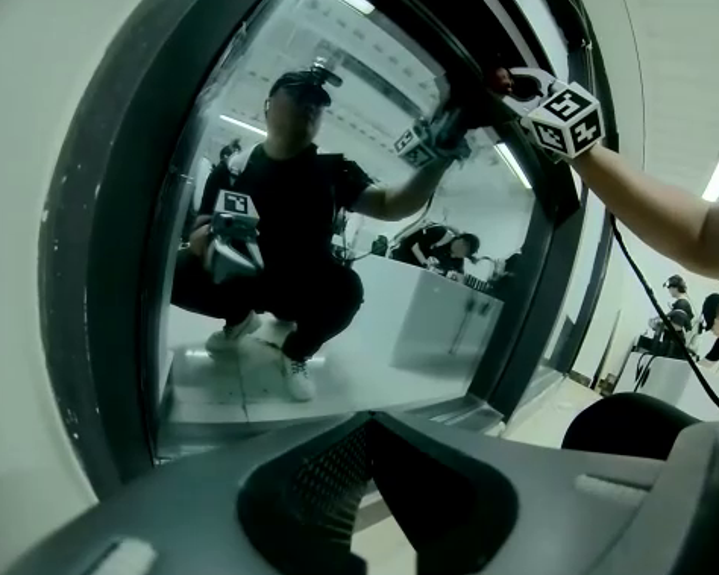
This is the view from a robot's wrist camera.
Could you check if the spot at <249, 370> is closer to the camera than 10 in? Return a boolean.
false
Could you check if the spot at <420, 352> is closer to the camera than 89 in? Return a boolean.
true
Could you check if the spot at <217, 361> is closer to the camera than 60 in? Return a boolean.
true
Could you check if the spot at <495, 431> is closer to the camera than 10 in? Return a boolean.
false
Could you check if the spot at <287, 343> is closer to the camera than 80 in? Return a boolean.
true
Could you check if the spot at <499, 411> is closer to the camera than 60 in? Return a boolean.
true
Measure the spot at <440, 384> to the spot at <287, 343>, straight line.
34.3 in
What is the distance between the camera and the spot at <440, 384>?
46.4 in
